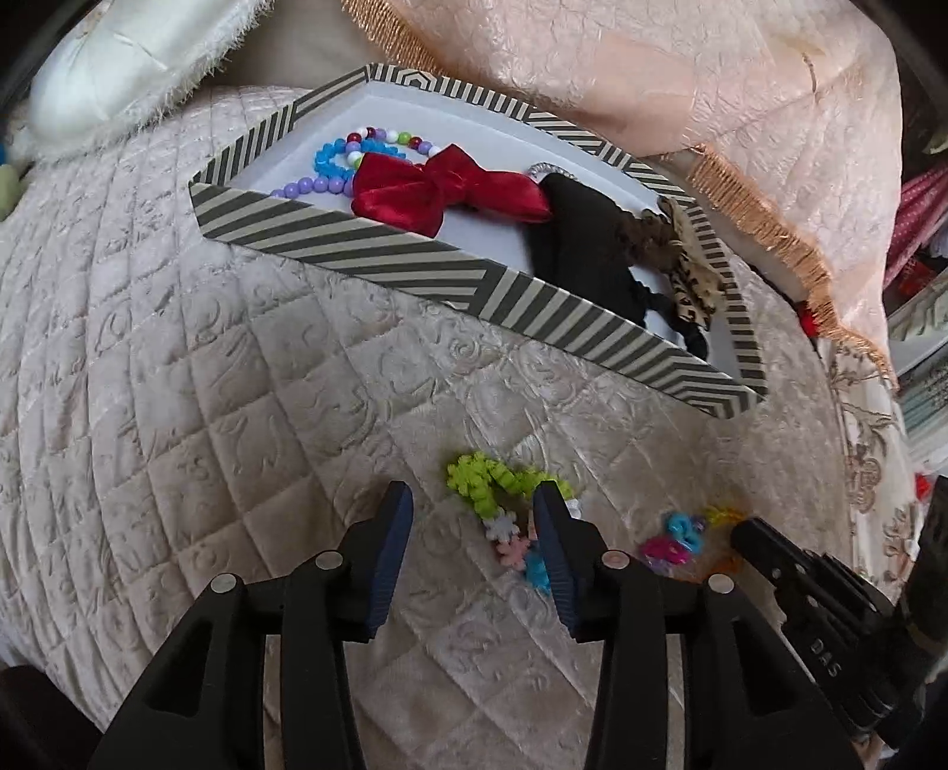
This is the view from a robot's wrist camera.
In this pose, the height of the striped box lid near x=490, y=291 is 0.037 m.
